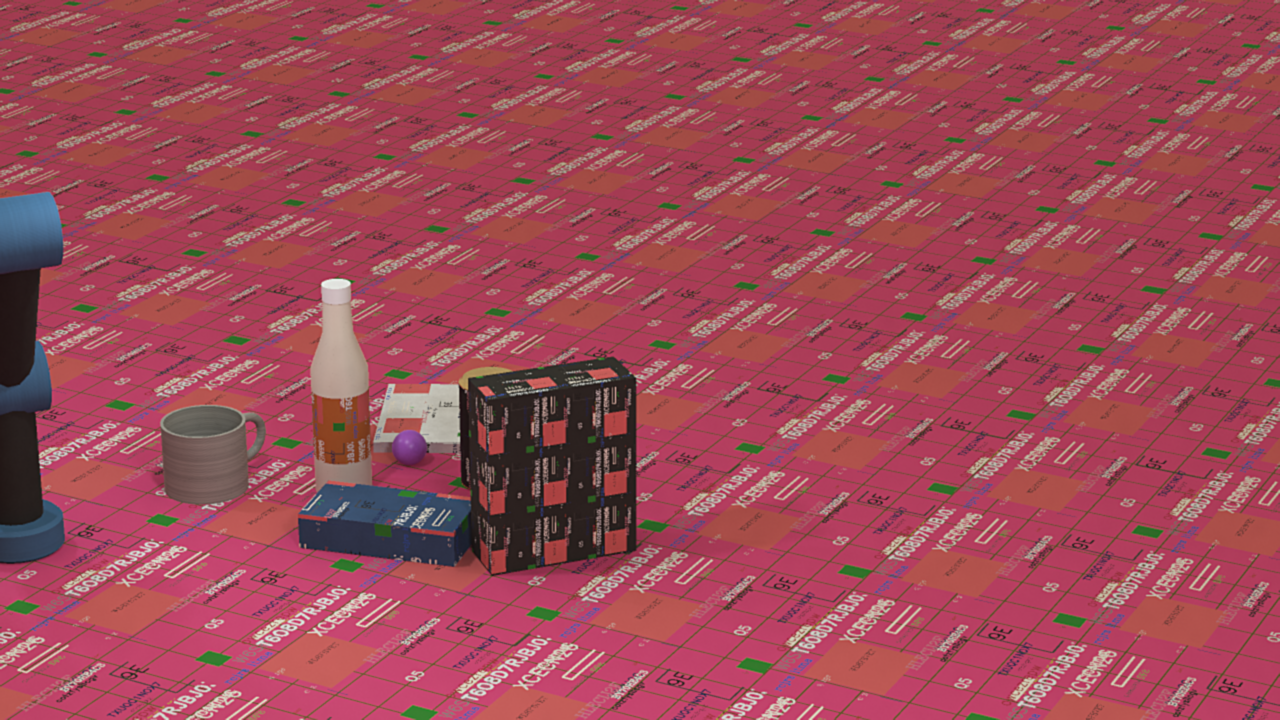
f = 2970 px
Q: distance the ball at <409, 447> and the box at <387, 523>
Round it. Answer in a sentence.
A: Going straight from the ball at <409, 447> to the box at <387, 523> covers 22 cm.
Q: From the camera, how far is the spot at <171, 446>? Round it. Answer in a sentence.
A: In this image, the depth of the spot at <171, 446> is roughly 311 cm.
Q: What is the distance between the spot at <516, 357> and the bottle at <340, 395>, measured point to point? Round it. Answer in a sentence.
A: Between the spot at <516, 357> and the bottle at <340, 395>, the distance is 45 cm.
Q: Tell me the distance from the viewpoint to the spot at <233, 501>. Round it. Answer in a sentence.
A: The camera is separated from the spot at <233, 501> by 313 cm.
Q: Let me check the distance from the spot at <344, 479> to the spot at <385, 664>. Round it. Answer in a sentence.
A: The segment joining the spot at <344, 479> and the spot at <385, 664> has a length of 38 cm.
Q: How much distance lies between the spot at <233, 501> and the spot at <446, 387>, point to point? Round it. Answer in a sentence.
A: The estimated distance from the spot at <446, 387> to the spot at <233, 501> is 35 cm.
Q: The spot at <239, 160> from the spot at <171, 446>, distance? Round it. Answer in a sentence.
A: The distance separating the spot at <239, 160> and the spot at <171, 446> is roughly 116 cm.
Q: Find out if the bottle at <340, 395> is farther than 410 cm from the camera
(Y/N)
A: N
